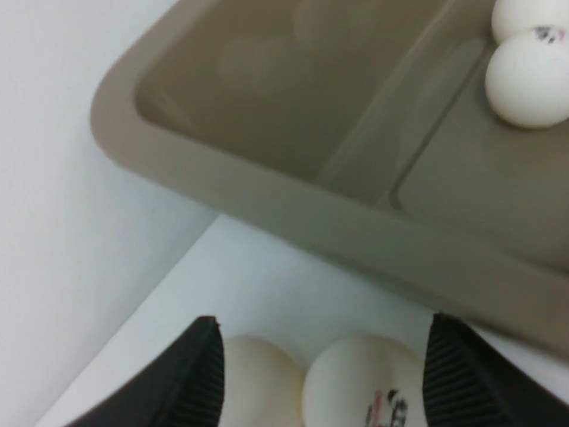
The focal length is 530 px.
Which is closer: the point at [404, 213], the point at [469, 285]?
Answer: the point at [469, 285]
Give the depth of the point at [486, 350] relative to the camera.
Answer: 9.5 cm
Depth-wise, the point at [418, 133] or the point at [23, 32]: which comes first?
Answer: the point at [23, 32]
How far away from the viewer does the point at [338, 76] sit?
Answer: 25.0 cm
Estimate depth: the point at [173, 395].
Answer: 8.4 cm
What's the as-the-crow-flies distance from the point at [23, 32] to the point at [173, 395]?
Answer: 13.3 cm
